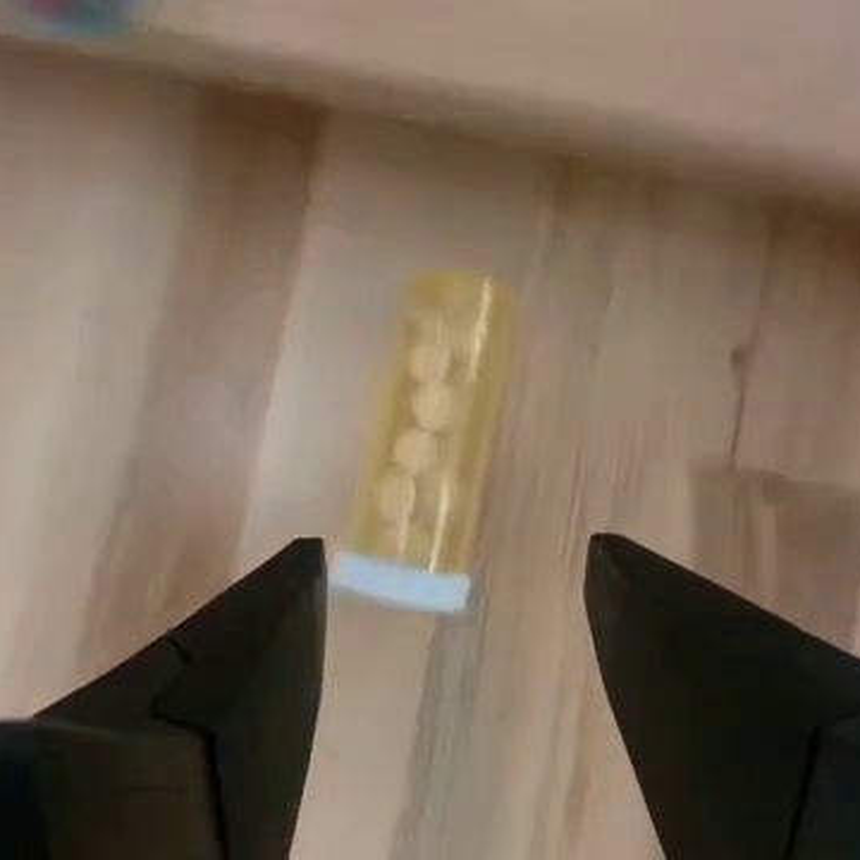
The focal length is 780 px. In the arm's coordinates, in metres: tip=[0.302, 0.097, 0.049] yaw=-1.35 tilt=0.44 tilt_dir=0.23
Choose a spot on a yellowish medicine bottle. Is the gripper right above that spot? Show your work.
Yellowish medicine bottle: pixel (433, 419)
Going straight down, the gripper lands at: (436, 553)
Gap right in the image ≈ -0.001 m
Gap up in the image ≈ 0.028 m
Image right, in the arm's axes = (cos(yaw), sin(yaw)) = (cos(-1.35), sin(-1.35)) = (0.219, -0.976)
Image up, in the arm's axes = (-sin(yaw), cos(yaw)) = (0.976, 0.219)
Move = gap right × image right + gap up × image up = -0.001 × (0.219, -0.976) + 0.028 × (0.976, 0.219) = (0.027, 0.007) m
Target = tip + move = (0.302, 0.097) + (0.027, 0.007) = (0.329, 0.104) m
Length of the move = √(0.027² + 0.007²) = 0.028 m
Lined up (within 0.02 m)? 0.028 ≥ 0.02, so no
